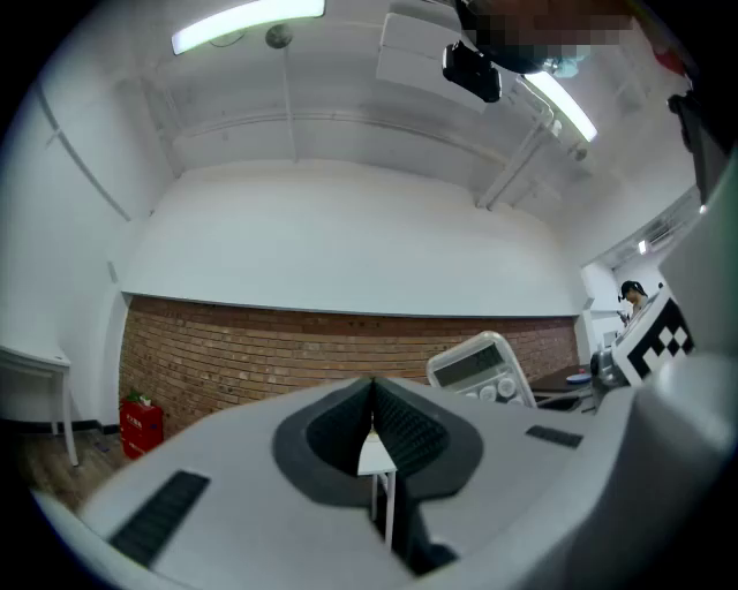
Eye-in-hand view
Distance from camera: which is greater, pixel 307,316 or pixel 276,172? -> Pixel 276,172
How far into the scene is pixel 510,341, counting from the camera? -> 4.4 feet
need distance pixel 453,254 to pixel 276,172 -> 6.1 feet
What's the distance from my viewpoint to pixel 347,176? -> 4.9 feet
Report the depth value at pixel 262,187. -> 4.3 feet
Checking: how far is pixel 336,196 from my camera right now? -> 4.5 feet
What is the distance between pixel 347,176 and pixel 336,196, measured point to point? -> 1.1 feet
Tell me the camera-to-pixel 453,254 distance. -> 4.5 feet
